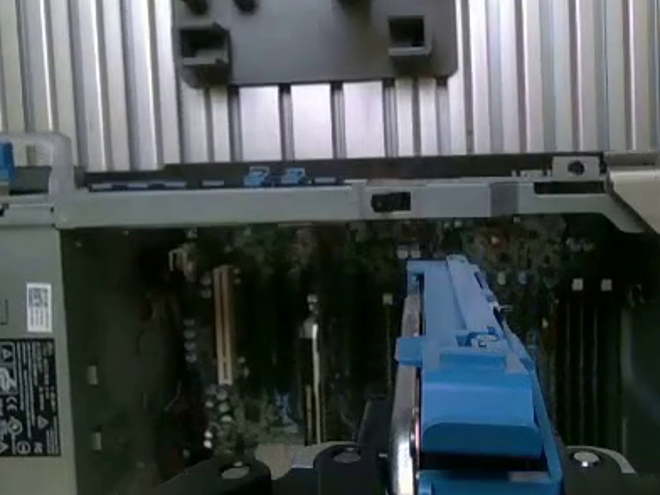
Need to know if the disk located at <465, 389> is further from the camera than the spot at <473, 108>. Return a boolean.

false

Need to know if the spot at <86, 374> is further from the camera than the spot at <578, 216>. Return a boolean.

false

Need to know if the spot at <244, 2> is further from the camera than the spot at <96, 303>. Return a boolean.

true

